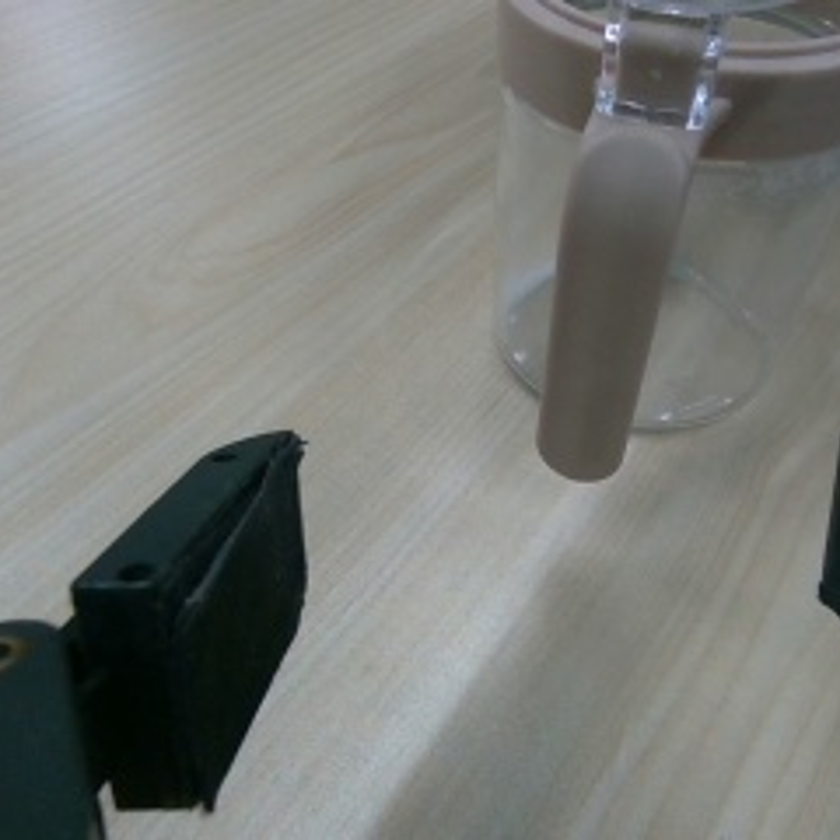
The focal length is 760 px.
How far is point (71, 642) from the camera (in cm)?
6.7
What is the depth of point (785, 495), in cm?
18.3
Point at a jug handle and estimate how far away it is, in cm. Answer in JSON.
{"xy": [638, 155], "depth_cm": 11.3}
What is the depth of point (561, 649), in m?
0.156
